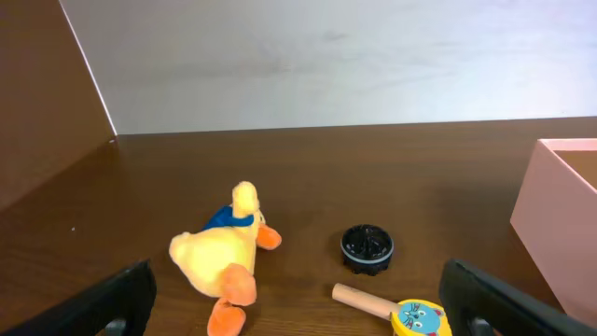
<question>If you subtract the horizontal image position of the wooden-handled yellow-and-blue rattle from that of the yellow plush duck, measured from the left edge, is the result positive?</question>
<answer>no</answer>
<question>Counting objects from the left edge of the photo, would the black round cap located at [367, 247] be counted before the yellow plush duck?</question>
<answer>no</answer>
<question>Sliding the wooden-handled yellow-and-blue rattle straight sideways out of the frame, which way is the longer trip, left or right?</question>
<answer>left</answer>
